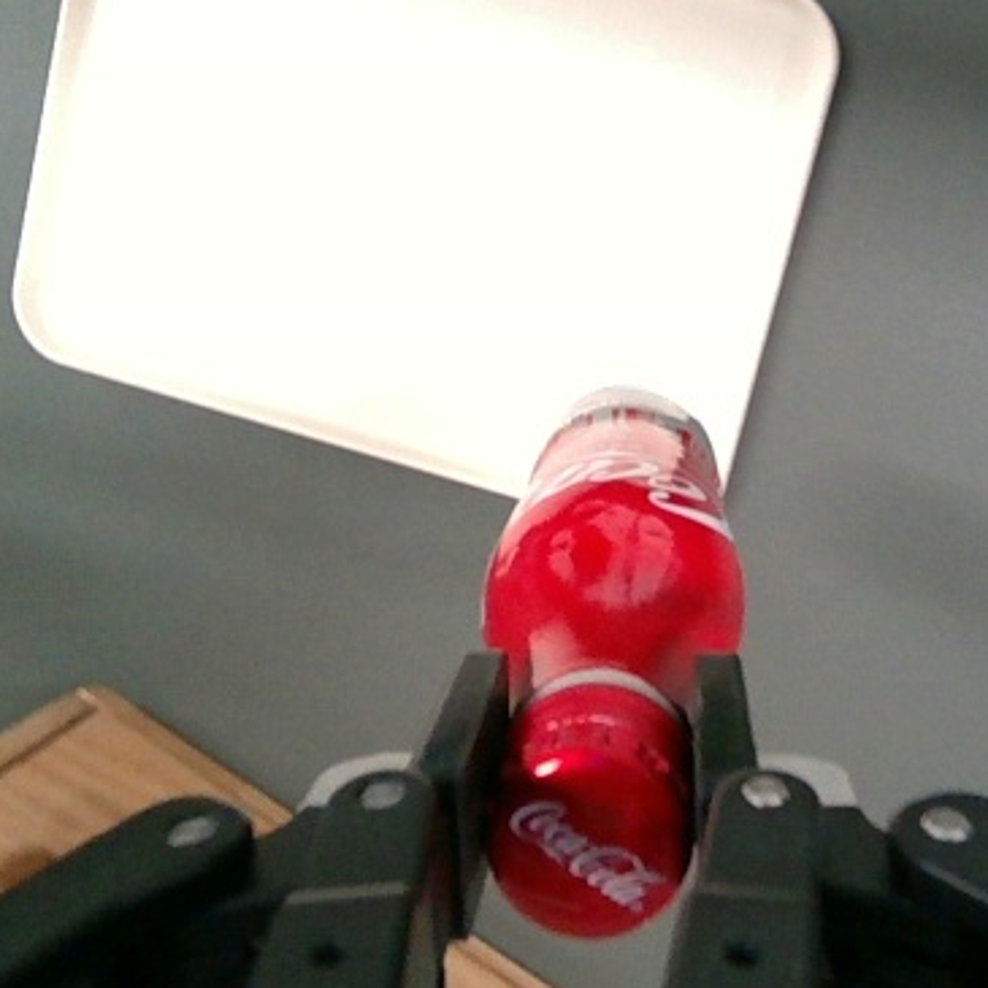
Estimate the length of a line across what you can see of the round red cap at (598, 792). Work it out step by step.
Real size ≈ 3.0 cm
Edges: (574, 935), (616, 687)
Size in pixels = √((616 - 574)² + (935 - 687)²) = 252 px
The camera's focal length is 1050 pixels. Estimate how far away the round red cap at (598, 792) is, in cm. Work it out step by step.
Distance from the camera = focal length × real size / size in pixels = 1050 × 3.0 / 252 = 12.5 cm
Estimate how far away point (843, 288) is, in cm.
49.2
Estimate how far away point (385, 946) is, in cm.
8.8
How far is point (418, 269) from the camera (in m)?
0.514
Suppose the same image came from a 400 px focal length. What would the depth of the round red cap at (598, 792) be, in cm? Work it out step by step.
Distance from the camera = focal length × real size / size in pixels = 400 × 3.0 / 252 = 4.8 cm
